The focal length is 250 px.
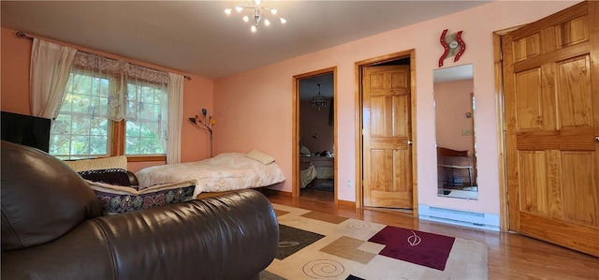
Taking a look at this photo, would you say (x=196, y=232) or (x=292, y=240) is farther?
(x=292, y=240)

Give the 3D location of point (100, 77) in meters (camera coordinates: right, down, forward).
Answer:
(-3.18, -1.00, 4.01)

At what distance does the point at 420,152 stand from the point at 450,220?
837mm

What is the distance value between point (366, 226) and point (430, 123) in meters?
1.48

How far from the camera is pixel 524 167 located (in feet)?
8.05

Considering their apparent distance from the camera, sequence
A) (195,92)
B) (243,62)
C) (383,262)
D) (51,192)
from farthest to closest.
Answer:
(195,92)
(243,62)
(383,262)
(51,192)

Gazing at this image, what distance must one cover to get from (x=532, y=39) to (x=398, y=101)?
1.50m

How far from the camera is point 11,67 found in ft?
10.9

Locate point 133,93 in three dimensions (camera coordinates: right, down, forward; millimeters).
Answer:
(-2898, -816, 4379)

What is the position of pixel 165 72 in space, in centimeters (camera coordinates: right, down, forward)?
(-256, -129, 479)

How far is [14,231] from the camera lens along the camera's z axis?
59 cm

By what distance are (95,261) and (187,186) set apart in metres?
0.53

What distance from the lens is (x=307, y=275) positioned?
1633 mm

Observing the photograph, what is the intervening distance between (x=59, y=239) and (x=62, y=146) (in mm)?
4130

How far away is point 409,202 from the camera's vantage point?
344 centimetres

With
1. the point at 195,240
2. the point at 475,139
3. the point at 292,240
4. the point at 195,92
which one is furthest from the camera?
the point at 195,92

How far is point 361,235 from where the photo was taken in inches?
93.5

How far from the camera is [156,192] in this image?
3.45ft

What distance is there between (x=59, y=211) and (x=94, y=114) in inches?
166

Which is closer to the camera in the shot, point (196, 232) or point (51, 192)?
point (51, 192)

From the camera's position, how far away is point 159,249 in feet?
2.52

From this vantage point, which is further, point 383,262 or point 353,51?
point 353,51

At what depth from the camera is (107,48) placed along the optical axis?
12.8ft
